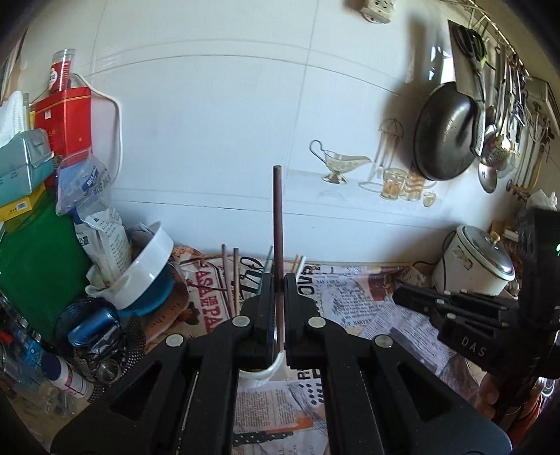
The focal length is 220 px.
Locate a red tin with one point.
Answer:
[67,123]

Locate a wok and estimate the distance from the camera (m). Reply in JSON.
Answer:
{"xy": [445, 140], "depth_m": 0.302}

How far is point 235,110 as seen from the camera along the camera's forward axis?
325 millimetres

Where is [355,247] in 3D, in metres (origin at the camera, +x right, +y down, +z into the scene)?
(0.188, 0.057, 0.521)

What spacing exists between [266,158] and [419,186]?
36.9 centimetres

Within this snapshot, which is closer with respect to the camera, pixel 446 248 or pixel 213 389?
pixel 213 389

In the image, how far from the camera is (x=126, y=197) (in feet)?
1.256

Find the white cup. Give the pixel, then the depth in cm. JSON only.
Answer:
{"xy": [261, 373], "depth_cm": 23.9}

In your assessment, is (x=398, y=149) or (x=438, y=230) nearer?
(x=398, y=149)

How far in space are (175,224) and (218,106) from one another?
0.866 feet

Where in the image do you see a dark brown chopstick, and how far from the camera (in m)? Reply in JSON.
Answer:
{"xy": [278, 217], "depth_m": 0.145}

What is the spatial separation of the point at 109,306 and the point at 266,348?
1.189ft

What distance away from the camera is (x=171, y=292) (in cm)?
39.4

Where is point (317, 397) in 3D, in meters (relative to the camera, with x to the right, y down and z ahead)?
(0.065, 0.300, 0.284)

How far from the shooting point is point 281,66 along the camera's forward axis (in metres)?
0.289

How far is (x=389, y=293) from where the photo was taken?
522 mm

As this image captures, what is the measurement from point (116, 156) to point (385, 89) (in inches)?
21.51

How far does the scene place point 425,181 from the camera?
17.10 inches

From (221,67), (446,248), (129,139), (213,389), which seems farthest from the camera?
(446,248)

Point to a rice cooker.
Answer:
(476, 259)

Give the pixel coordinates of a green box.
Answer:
(32,259)

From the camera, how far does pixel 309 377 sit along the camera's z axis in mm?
317

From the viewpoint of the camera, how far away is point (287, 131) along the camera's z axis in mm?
357
